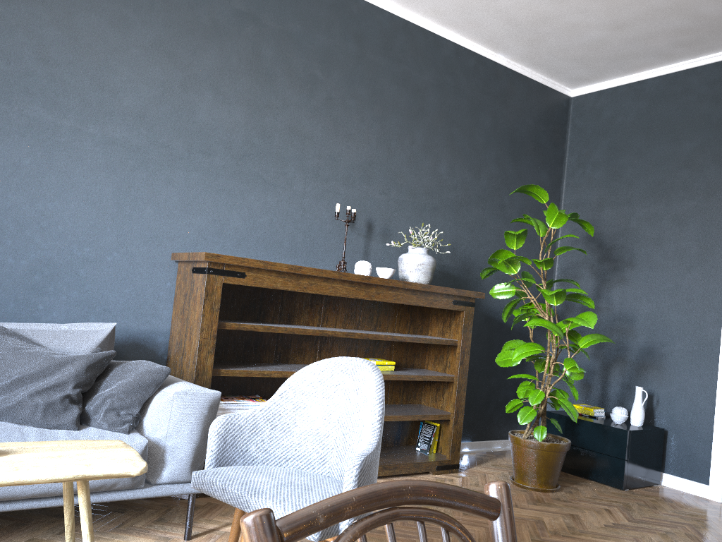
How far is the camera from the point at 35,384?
234cm

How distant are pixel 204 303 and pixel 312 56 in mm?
1734

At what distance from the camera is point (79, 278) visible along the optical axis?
10.0ft

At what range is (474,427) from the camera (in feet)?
15.4

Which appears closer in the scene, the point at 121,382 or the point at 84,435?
the point at 84,435

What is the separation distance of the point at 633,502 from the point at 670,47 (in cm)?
304

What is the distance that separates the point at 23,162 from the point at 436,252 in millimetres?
2359

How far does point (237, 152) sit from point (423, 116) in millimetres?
1444

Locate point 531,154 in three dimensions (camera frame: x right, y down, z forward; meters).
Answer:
(1.37, -1.01, 5.01)

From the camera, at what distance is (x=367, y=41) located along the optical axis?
403cm

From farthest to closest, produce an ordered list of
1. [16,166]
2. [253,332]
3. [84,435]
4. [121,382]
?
[253,332] → [16,166] → [121,382] → [84,435]

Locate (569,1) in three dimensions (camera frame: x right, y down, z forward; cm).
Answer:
(128, -172, 385)

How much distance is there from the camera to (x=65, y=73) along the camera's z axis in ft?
9.81

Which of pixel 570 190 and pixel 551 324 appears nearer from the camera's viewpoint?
pixel 551 324

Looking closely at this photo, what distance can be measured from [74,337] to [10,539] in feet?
2.70

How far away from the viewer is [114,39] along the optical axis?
10.2 feet

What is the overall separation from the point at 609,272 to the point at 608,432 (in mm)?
1307

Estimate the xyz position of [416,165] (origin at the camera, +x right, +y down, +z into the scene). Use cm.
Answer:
(38, -79, 430)

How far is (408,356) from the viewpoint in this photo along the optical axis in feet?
13.9

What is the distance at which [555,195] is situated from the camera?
520cm

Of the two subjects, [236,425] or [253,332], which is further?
[253,332]

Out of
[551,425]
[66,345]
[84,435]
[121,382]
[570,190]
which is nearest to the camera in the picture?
[84,435]

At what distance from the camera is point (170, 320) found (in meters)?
3.32
